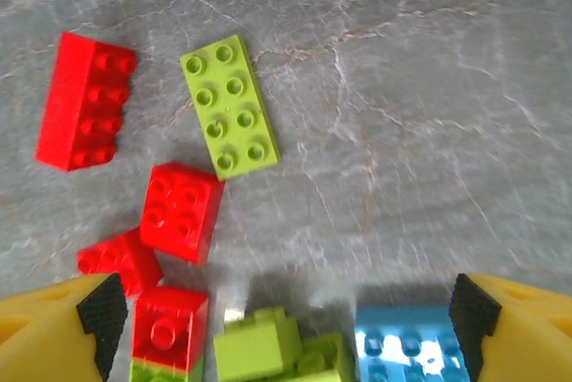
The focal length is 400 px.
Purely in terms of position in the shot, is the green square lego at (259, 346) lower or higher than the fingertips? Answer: Lower
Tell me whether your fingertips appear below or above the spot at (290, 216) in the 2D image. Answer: Below
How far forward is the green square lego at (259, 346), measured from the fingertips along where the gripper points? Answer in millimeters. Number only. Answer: 48
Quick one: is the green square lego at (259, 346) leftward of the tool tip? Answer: Yes
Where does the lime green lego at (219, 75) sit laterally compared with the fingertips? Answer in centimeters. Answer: left: 3.2
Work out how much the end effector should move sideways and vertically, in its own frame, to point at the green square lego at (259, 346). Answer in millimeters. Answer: left: 12, down: 84
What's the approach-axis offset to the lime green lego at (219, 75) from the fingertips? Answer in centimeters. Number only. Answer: 11.6
